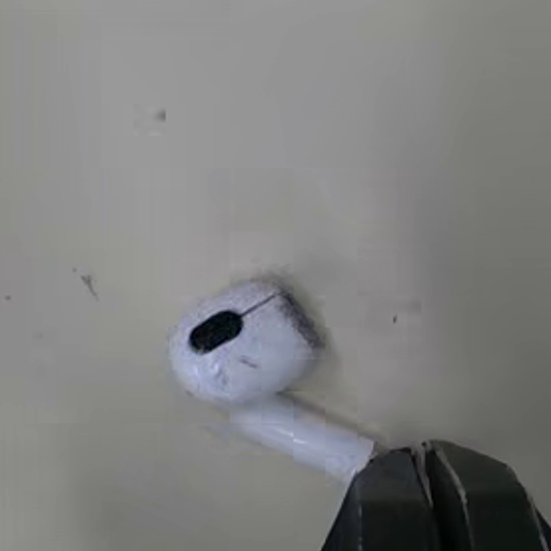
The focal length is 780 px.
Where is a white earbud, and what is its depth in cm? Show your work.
Pixel: (244, 346)
Endpoints: (237, 428), (321, 344)
Span in the image = √((321 - 237)² + (428 - 344)²) = 119 px
Actual span ≈ 1.6 cm
Depth = focal length × actual span / span in the image = 780 × 1.6 / 119 = 10.5 cm
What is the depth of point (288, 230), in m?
0.098
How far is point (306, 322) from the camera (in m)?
0.099
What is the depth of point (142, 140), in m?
0.096
